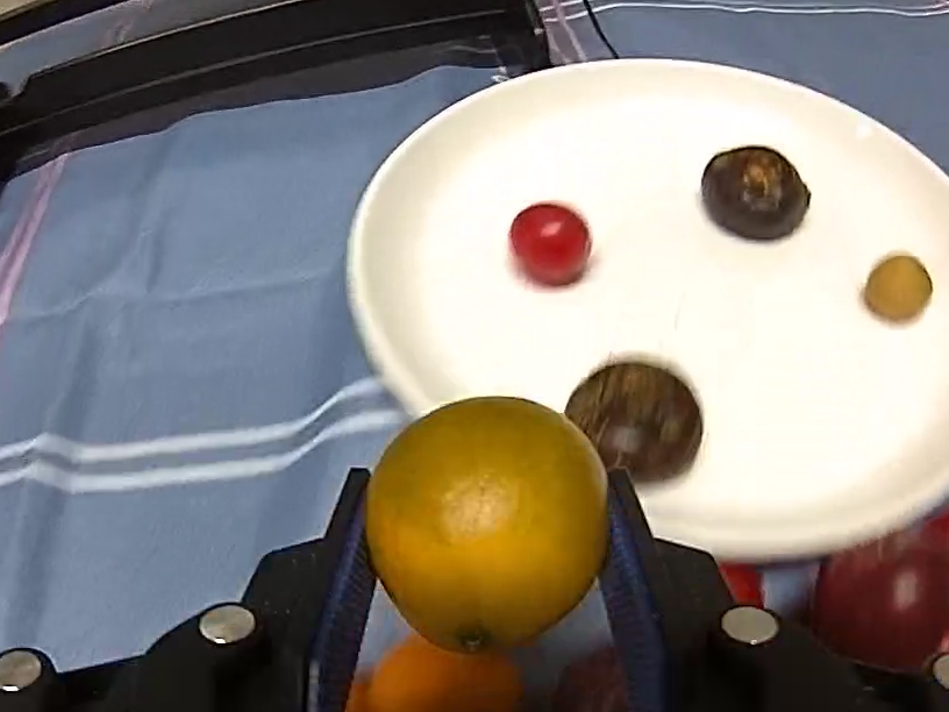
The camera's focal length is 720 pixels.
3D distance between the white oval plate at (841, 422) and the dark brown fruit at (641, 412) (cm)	7.9
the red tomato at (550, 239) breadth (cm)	2.9
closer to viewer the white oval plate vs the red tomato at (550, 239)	white oval plate
